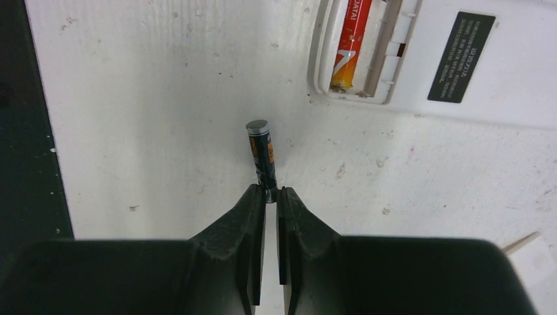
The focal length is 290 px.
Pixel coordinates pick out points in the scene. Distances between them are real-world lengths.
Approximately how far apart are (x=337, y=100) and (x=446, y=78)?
1.96 inches

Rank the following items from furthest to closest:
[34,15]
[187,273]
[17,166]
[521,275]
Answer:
[521,275] → [17,166] → [34,15] → [187,273]

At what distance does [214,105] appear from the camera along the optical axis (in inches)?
5.70

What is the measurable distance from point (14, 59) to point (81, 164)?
0.187ft

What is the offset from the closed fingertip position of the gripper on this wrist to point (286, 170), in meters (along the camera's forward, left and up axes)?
(0.015, -0.009, 0.010)

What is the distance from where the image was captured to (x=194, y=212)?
17.5cm

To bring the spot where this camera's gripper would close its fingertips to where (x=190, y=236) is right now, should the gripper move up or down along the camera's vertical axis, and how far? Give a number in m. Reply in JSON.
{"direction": "down", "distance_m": 0.033}

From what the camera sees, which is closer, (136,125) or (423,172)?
(136,125)

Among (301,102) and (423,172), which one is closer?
(301,102)

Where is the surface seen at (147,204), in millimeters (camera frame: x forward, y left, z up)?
(170, 77, -28)

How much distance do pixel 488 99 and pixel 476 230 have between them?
108 mm

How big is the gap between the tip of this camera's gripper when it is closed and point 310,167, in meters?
0.030

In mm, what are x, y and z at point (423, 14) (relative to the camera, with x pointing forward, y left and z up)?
(114, -60, 58)

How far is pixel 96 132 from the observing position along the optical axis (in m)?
0.148

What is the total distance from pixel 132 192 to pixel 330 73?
12.9cm

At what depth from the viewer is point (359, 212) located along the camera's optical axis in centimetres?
18.2

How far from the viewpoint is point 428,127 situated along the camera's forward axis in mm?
157

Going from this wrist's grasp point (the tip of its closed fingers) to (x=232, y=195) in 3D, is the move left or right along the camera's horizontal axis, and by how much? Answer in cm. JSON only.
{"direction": "left", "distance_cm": 2.3}

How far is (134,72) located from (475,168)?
0.198 meters

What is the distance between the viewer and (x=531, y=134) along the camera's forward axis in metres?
0.162

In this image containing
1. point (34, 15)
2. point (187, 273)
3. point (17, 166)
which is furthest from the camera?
point (17, 166)

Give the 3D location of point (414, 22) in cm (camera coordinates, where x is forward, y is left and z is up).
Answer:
(11.6, -5.7, 5.5)

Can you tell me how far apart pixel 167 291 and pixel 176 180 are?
5.53 inches

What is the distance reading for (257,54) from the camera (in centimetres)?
13.4

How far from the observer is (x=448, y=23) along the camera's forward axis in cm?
11.6

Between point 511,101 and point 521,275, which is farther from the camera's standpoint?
point 521,275

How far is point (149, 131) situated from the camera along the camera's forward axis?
0.489ft
